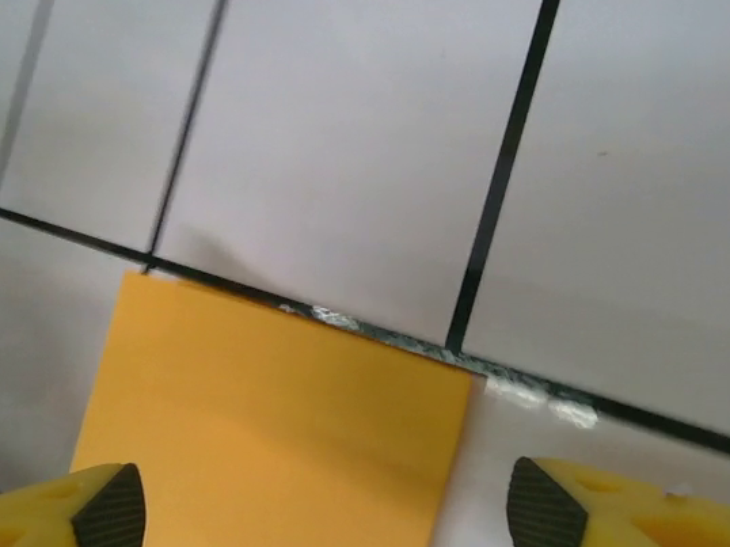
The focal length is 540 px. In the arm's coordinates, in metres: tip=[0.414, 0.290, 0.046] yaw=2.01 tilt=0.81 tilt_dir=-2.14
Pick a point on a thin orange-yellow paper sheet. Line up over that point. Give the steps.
Thin orange-yellow paper sheet: at (289, 439)
Where the gripper would land: (391, 469)
Gap right in the image ≈ -0.024 m
Gap up in the image ≈ 0.007 m
Image right, in the arm's axes = (cos(yaw), sin(yaw)) = (cos(2.01), sin(2.01)) = (-0.425, 0.905)
Image up, in the arm's axes = (-sin(yaw), cos(yaw)) = (-0.905, -0.425)
Move = gap right * image right + gap up * image up = -0.024 * (-0.425, 0.905) + 0.007 * (-0.905, -0.425) = (0.004, -0.025) m
New position = tip + move = (0.414, 0.290) + (0.004, -0.025) = (0.418, 0.265) m
Distance to move = sqrt(0.004^2 + (-0.025)^2) = 0.025 m
Lined up to begin with (within 0.02 m)? 0.025 >= 0.02, so no
